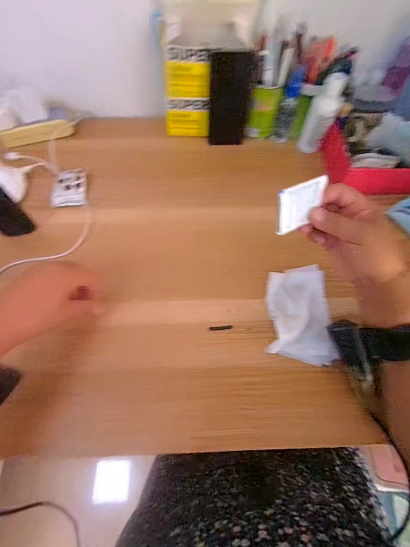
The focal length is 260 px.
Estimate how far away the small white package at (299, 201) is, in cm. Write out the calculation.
Opposite edges: (326, 175), (276, 234)
Real span: about 8.1 cm
Span in the image = sqrt((326 - 276)^2 + (234 - 175)^2) = 77 px
Depth = focal length * real span / span in the image = 260 * 8.1 / 77 = 27.4 cm
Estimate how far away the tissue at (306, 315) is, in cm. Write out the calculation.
Opposite edges: (309, 265), (309, 364)
Real span: about 13.9 cm
Span in the image = 364 - 265 = 99 px
Depth = focal length * real span / span in the image = 260 * 13.9 / 99 = 36.5 cm
